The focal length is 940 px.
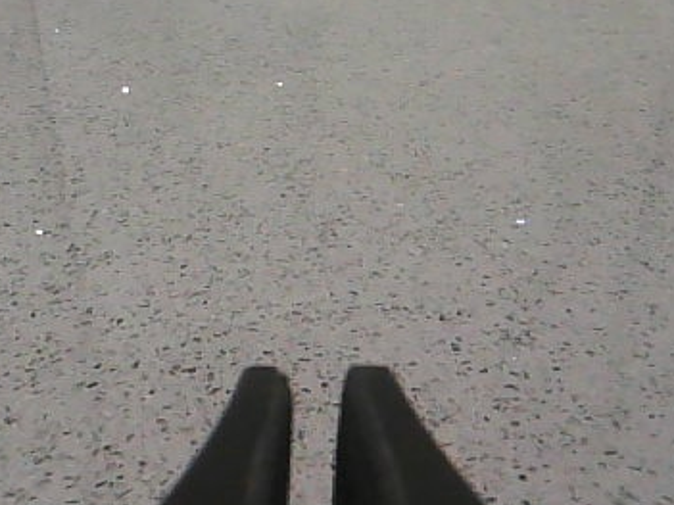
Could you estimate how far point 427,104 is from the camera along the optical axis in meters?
0.42

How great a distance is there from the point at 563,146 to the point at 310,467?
20.8 cm

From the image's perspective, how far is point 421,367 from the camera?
259 mm

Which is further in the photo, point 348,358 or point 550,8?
point 550,8

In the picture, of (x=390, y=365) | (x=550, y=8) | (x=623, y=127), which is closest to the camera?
(x=390, y=365)

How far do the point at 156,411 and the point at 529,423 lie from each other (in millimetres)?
93

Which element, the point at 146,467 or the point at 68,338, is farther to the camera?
the point at 68,338

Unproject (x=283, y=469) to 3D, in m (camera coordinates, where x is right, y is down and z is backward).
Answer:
(-0.005, 0.020, -0.091)

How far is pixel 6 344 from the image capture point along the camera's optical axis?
10.49 inches

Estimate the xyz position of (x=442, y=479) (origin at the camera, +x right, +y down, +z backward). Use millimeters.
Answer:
(10, 21, -90)

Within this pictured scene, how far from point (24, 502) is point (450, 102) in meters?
0.27

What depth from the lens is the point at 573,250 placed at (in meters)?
0.31

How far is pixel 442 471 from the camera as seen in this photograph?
91 mm

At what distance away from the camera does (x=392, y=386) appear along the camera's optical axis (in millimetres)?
109

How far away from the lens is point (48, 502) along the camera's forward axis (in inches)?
8.55

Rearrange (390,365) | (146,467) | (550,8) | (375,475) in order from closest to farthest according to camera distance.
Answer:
(375,475) < (146,467) < (390,365) < (550,8)

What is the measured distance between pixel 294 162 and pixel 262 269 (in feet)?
0.27

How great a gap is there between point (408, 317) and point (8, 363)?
11.2 centimetres

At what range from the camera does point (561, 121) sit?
1.333ft

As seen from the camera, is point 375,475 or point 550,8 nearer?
point 375,475

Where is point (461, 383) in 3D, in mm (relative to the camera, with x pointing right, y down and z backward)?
(33, 34, -254)

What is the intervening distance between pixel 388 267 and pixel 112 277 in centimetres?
8.7

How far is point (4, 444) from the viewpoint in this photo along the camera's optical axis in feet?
0.76
